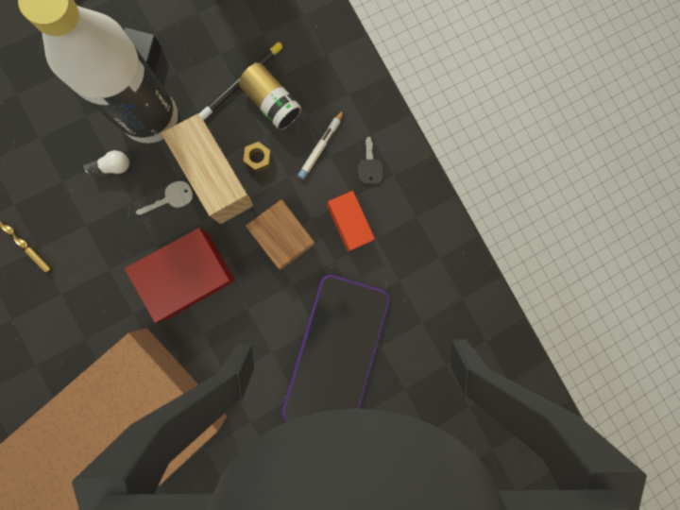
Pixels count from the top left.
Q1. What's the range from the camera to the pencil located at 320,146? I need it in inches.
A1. 17.1 inches

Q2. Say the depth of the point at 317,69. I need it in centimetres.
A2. 44.8 centimetres

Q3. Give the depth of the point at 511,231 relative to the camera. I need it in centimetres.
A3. 133.5 centimetres

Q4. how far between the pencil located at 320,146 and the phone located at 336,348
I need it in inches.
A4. 8.5 inches

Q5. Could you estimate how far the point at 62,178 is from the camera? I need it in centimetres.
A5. 41.6 centimetres

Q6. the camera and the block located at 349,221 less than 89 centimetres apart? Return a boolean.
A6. true

